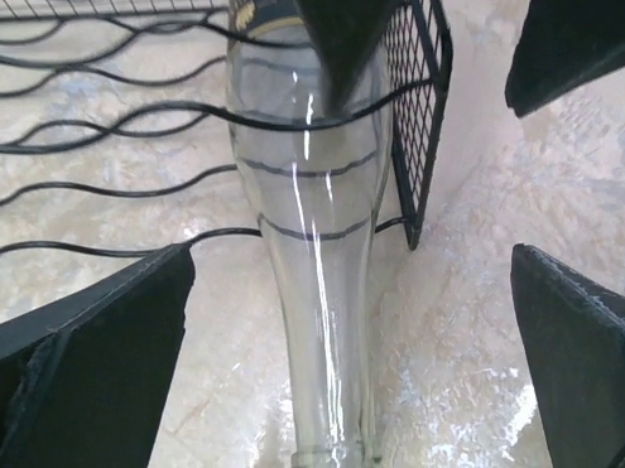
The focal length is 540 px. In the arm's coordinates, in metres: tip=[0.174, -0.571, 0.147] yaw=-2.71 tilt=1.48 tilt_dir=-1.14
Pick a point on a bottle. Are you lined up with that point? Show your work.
Bottle: pixel (313, 172)
Going straight down, the gripper lands at: (350, 349)
Offset right in the picture ≈ -0.018 m
Offset up in the picture ≈ 0.069 m
Picture right, in the arm's axes = (cos(yaw), sin(yaw)) = (cos(-2.71), sin(-2.71)) = (-0.908, -0.418)
Picture up, in the arm's axes = (-sin(yaw), cos(yaw)) = (0.418, -0.908)
Move = offset right × picture right + offset up × picture up = -0.018 × (-0.908, -0.418) + 0.069 × (0.418, -0.908) = (0.045, -0.055) m
New position = tip + move = (0.174, -0.571) + (0.045, -0.055) = (0.219, -0.626) m
Distance to move = √(0.045² + (-0.055)²) = 0.071 m
Lined up (within 0.02 m)? 0.071 ≥ 0.02, so no
